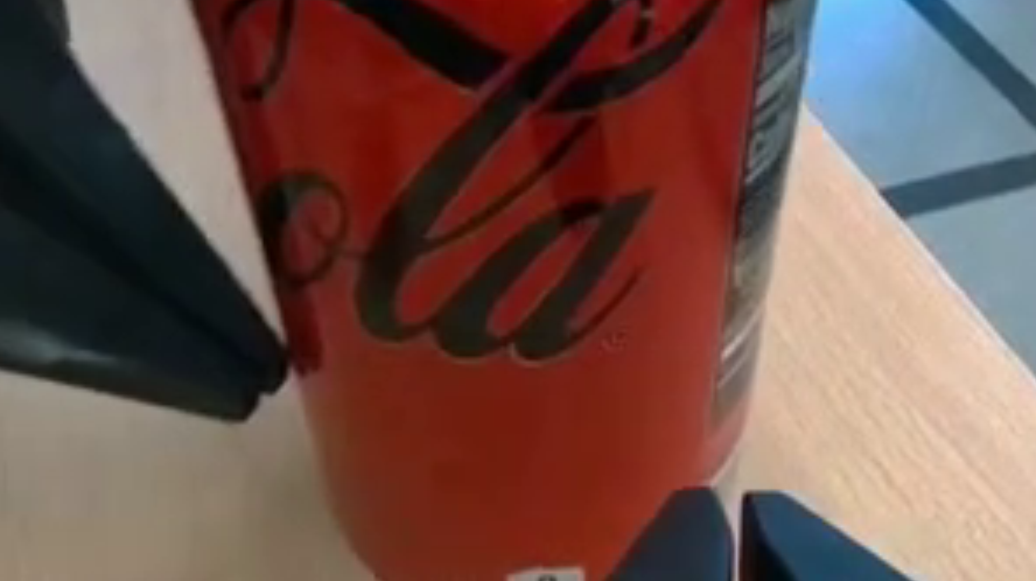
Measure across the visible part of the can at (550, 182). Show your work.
Real size ≈ 6.1 cm
Opposite edges: (246, 182), (785, 182)
Size in the image = 785 - 246 = 539 px
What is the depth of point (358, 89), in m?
0.11
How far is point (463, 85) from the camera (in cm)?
10.6
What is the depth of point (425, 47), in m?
0.10
